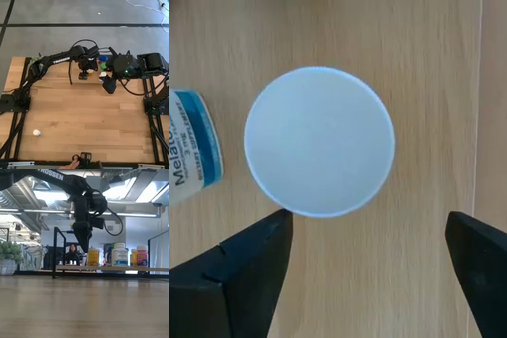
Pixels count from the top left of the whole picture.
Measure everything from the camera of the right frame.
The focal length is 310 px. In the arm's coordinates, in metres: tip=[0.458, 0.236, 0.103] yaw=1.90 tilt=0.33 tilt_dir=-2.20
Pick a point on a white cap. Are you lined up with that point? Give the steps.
White cap: at (320, 141)
Going straight down, the gripper lands at: (382, 198)
Offset right in the image ≈ -0.014 m
Offset up in the image ≈ 0.030 m
Image right, in the arm's axes = (cos(yaw), sin(yaw)) = (cos(1.90), sin(1.90)) = (-0.323, 0.946)
Image up, in the arm's axes = (-sin(yaw), cos(yaw)) = (-0.946, -0.323)
Move = offset right × image right + offset up × image up = -0.014 × (-0.323, 0.946) + 0.030 × (-0.946, -0.323) = (-0.024, -0.023) m
Target = tip + move = (0.458, 0.236) + (-0.024, -0.023) = (0.434, 0.213) m
Length of the move = √((-0.024)² + (-0.023)²) = 0.033 m
Lined up (within 0.02 m)? 0.033 ≥ 0.02, so no
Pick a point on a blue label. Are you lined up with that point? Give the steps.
Blue label: at (173, 143)
Going straight down, the gripper lands at: (382, 198)
Offset right in the image ≈ -0.082 m
Offset up in the image ≈ 0.030 m
Image right, in the arm's axes = (cos(yaw), sin(yaw)) = (cos(1.90), sin(1.90)) = (-0.323, 0.946)
Image up, in the arm's axes = (-sin(yaw), cos(yaw)) = (-0.946, -0.323)
Move = offset right × image right + offset up × image up = -0.082 × (-0.323, 0.946) + 0.030 × (-0.946, -0.323) = (-0.002, -0.087) m
Target = tip + move = (0.458, 0.236) + (-0.002, -0.087) = (0.456, 0.149) m
Length of the move = √((-0.002)² + (-0.087)²) = 0.087 m
Lined up (within 0.02 m)? 0.087 ≥ 0.02, so no
